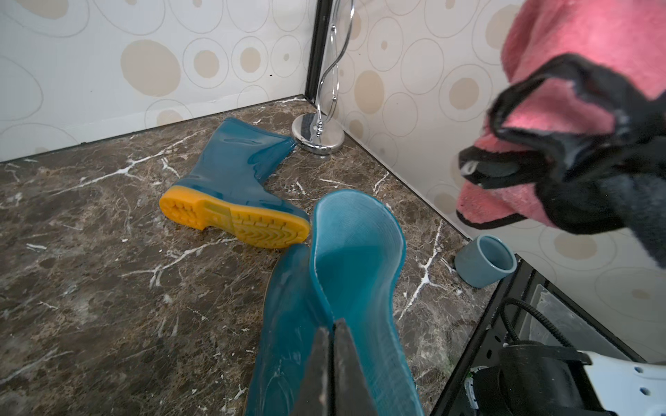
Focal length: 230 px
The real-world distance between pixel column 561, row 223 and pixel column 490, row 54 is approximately 416 mm.
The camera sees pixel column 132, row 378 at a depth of 274 mm.
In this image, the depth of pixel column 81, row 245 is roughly 345 mm.
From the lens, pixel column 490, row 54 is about 435 mm away.
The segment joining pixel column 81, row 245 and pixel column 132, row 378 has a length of 206 mm.
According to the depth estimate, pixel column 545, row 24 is 104 mm from the camera.
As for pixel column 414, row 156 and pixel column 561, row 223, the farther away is pixel column 414, row 156.
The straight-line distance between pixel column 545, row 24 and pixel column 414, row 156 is 545 mm.
